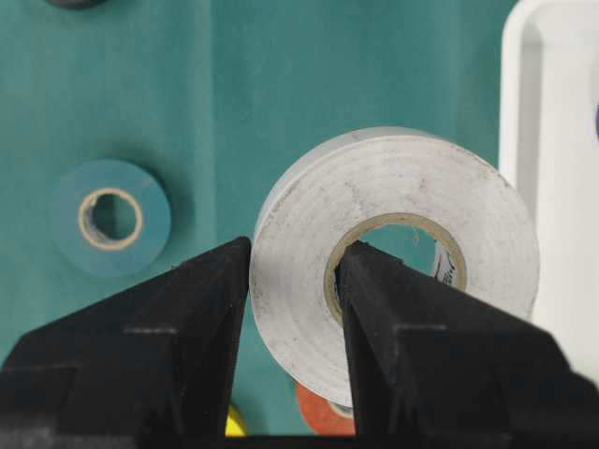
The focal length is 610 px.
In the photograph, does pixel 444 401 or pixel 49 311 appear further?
pixel 49 311

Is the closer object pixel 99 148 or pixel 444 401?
pixel 444 401

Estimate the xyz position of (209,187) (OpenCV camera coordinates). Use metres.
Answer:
(-0.054, -0.029, 0.380)

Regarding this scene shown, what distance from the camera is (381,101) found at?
0.378 meters

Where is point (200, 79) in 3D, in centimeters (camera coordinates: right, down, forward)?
(-5.7, -9.4, 36.6)

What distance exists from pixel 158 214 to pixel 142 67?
3.47 inches

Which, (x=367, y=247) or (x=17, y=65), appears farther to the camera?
(x=17, y=65)

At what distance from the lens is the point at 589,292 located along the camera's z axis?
41.4 centimetres

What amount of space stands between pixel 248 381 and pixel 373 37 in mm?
234

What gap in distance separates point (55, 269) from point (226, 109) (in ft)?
0.481

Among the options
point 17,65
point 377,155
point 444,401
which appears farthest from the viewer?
point 17,65

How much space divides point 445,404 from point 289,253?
0.070 m

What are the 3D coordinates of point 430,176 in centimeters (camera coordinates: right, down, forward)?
(3.0, -1.3, 13.6)

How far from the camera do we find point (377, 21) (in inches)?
14.50

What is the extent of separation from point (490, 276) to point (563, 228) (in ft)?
0.946

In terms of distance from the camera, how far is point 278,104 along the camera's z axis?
37.3 cm

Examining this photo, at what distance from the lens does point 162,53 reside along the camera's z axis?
36.2 centimetres

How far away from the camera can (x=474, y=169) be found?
13.7 cm

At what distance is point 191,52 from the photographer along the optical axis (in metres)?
0.363

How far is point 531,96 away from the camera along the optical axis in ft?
1.257

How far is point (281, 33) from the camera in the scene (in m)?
0.365

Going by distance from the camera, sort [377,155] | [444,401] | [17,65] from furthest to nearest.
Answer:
[17,65] → [377,155] → [444,401]
